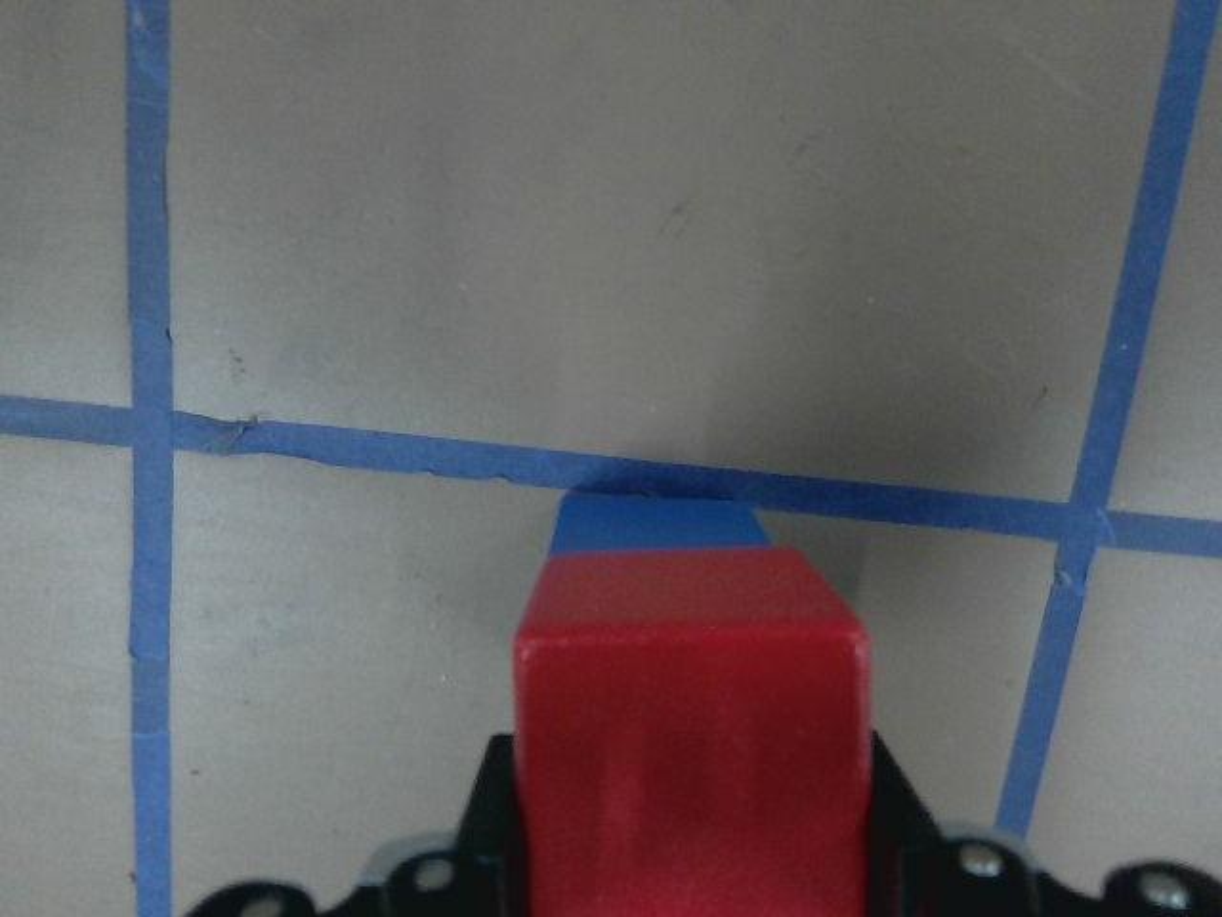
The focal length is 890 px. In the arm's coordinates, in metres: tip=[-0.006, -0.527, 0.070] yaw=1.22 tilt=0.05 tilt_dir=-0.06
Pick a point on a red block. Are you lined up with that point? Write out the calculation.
Red block: pixel (688, 725)
Spot straight below the gripper: (680, 778)
Offset right in the picture ~ -0.001 m
Offset up in the picture ~ 0.022 m
Picture right, in the arm's axes = (cos(yaw), sin(yaw)) = (cos(1.22), sin(1.22)) = (0.344, 0.939)
Picture up, in the arm's axes = (-sin(yaw), cos(yaw)) = (-0.939, 0.344)
Move = offset right * picture right + offset up * picture up = -0.001 * (0.344, 0.939) + 0.022 * (-0.939, 0.344) = (-0.021, 0.007) m
New position = tip + move = (-0.006, -0.527) + (-0.021, 0.007) = (-0.027, -0.520) m
Distance to move = sqrt((-0.021)**2 + 0.007**2) = 0.022 m
Lined up (within 0.02 m)? 0.022 >= 0.02, so no
